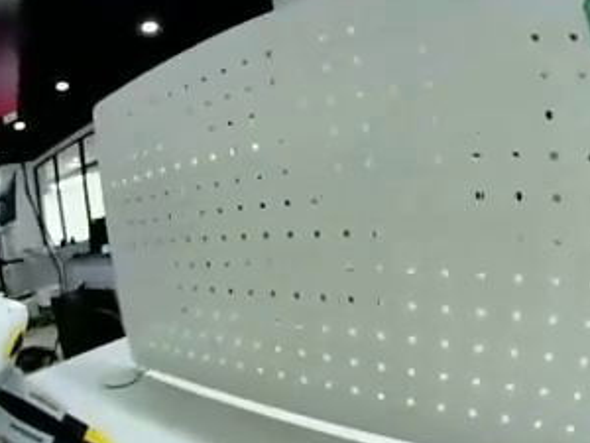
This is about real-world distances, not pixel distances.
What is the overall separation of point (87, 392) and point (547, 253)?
525 mm

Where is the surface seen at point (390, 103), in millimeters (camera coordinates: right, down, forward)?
(66, -85, 279)

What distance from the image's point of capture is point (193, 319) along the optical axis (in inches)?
16.89

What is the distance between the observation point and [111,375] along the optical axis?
0.513 meters

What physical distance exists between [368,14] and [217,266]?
0.868ft

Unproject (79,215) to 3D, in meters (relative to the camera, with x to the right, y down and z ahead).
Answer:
(-3.274, -0.226, 5.824)

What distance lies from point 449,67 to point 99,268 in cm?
269.3

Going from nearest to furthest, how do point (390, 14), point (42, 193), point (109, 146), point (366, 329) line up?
point (390, 14)
point (366, 329)
point (109, 146)
point (42, 193)

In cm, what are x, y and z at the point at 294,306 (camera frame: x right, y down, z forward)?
(-0.1, 7.2, 34.9)

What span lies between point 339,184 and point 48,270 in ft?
18.532

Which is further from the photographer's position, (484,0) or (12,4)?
(12,4)

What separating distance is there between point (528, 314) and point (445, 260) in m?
0.067

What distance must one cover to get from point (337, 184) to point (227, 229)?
12.3 cm

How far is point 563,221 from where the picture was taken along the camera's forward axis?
220 mm

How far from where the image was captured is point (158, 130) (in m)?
0.423

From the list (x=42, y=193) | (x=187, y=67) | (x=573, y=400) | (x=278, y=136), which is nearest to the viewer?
(x=573, y=400)

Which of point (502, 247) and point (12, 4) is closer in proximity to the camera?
point (502, 247)

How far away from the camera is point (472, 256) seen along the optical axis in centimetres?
25.7

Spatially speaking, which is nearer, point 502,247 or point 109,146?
point 502,247

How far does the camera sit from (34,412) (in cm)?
24.4

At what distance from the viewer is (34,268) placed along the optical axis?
4.656 m

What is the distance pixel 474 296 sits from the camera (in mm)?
259

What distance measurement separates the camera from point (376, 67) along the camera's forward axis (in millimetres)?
281
